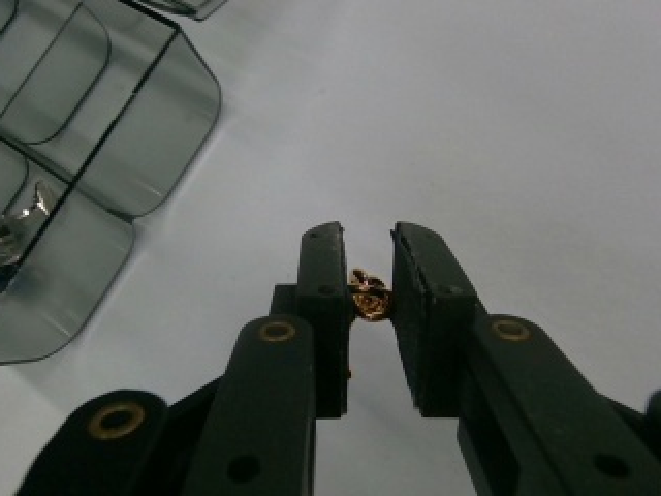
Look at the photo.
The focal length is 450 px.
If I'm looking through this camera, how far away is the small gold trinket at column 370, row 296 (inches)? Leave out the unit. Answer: 3.7
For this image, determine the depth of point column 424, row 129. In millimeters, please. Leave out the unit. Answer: 166
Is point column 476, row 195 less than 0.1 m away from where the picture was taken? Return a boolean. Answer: false
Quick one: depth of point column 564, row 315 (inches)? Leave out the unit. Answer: 5.6
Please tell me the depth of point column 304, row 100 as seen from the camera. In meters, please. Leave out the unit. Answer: 0.177
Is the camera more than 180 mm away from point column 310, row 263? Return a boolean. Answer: false
